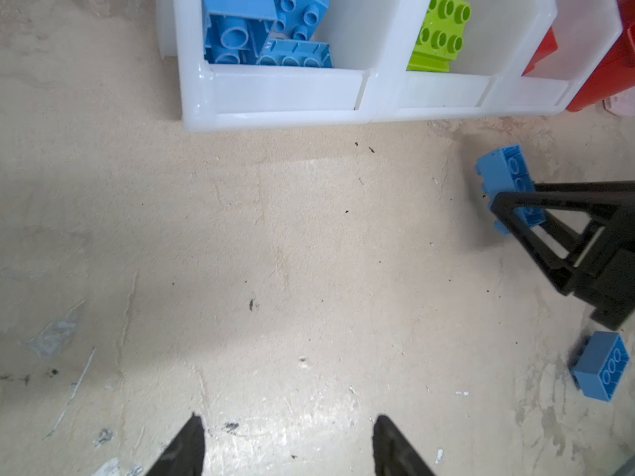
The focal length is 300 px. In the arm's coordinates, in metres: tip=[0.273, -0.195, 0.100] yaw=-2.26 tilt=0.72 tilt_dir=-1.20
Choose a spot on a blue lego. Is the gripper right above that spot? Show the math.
Blue lego: at (502, 167)
Going straight down, the gripper lands at: (225, 373)
Error right in the image: about 0.224 m
Error up in the image: about 0.143 m
Image right, in the arm's axes = (cos(yaw), sin(yaw)) = (cos(-2.26), sin(-2.26)) = (-0.636, -0.772)
Image up, in the arm's axes = (-sin(yaw), cos(yaw)) = (0.772, -0.636)
Move = error right * image right + error up * image up = 0.224 * (-0.636, -0.772) + 0.143 * (0.772, -0.636) = (-0.032, -0.264) m
New position = tip + move = (0.273, -0.195) + (-0.032, -0.264) = (0.241, -0.459) m
Distance to move = sqrt((-0.032)^2 + (-0.264)^2) = 0.266 m
Lined up (within 0.02 m)? 0.266 >= 0.02, so no
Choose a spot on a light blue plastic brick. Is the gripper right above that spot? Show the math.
Light blue plastic brick: at (603, 362)
Going straight down, the gripper lands at: (225, 373)
Error right in the image: about 0.368 m
Error up in the image: about -0.017 m, ignoring height (the point only appears above the landing spot because of the viewpoint)
Image right, in the arm's axes = (cos(yaw), sin(yaw)) = (cos(-2.26), sin(-2.26)) = (-0.636, -0.772)
Image up, in the arm's axes = (-sin(yaw), cos(yaw)) = (0.772, -0.636)
Move = error right * image right + error up * image up = 0.368 * (-0.636, -0.772) + (-0.017) * (0.772, -0.636) = (-0.247, -0.273) m
New position = tip + move = (0.273, -0.195) + (-0.247, -0.273) = (0.026, -0.468) m
Distance to move = sqrt((-0.247)^2 + (-0.273)^2) = 0.368 m
Lined up (within 0.02 m)? 0.368 >= 0.02, so no
